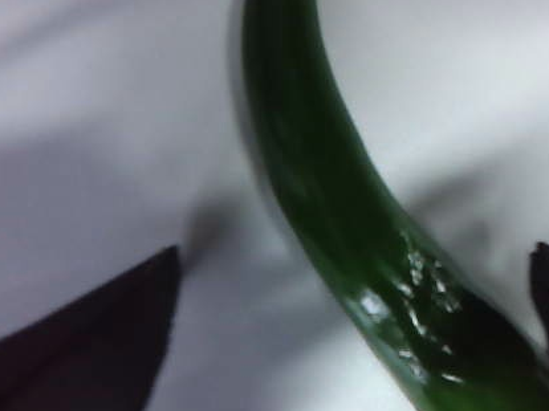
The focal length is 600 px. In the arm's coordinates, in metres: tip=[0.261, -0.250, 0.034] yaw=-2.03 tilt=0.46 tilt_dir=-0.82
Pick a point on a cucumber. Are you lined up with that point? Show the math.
Cucumber: at (348, 223)
Spot straight below the gripper: (355, 265)
Gap right in the picture ≈ -0.004 m
Gap up in the picture ≈ 0.009 m
Picture right, in the arm's axes = (cos(yaw), sin(yaw)) = (cos(-2.03), sin(-2.03)) = (-0.443, -0.896)
Picture up, in the arm's axes = (-sin(yaw), cos(yaw)) = (0.896, -0.443)
Move = gap right * picture right + gap up * picture up = -0.004 * (-0.443, -0.896) + 0.009 * (0.896, -0.443) = (0.010, 0.000) m
Goal = tip + move = (0.261, -0.250) + (0.010, 0.000) = (0.271, -0.250) m
Distance to move = sqrt(0.010^2 + 0.000^2) = 0.010 m
Lined up (within 0.02 m)? 0.010 < 0.02, so yes
